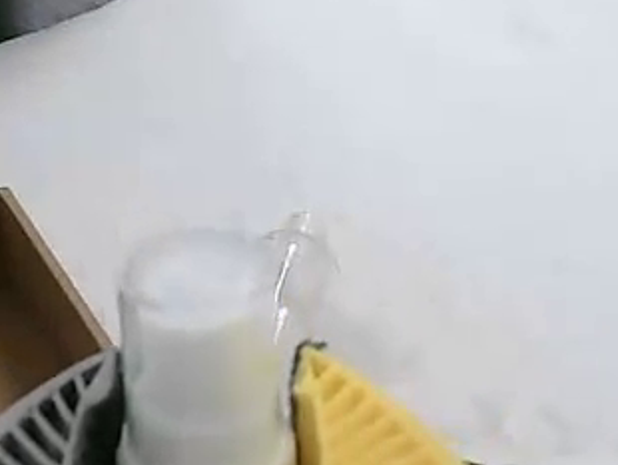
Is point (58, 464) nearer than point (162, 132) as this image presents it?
Yes

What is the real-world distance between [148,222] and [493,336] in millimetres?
148

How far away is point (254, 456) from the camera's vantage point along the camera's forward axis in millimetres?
113

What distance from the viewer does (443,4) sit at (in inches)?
20.47

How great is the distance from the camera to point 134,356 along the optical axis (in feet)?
0.36

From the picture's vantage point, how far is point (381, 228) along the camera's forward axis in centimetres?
39.4

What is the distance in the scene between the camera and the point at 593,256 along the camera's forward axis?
1.289 ft

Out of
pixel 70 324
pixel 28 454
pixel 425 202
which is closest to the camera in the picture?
pixel 28 454

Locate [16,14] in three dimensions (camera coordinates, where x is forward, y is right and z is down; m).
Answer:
(0.499, -0.167, -0.125)

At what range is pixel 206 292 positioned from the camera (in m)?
0.11

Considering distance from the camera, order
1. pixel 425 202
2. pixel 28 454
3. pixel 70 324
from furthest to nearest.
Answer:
pixel 425 202 > pixel 70 324 > pixel 28 454

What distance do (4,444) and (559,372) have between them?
0.918 ft

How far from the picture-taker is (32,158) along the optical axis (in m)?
0.41

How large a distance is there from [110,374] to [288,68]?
36.5 centimetres

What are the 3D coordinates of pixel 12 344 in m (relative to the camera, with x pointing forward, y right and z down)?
(0.333, -0.112, 0.042)

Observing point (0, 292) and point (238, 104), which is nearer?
point (0, 292)

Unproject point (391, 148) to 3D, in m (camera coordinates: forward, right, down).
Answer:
(0.430, 0.039, -0.040)

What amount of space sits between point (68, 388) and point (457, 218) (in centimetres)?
30.3

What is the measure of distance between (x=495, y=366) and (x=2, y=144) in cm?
24.0

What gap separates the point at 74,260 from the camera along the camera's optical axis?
1.205 ft

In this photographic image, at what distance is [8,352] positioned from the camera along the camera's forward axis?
1.083 ft

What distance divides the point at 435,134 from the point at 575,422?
0.16 metres
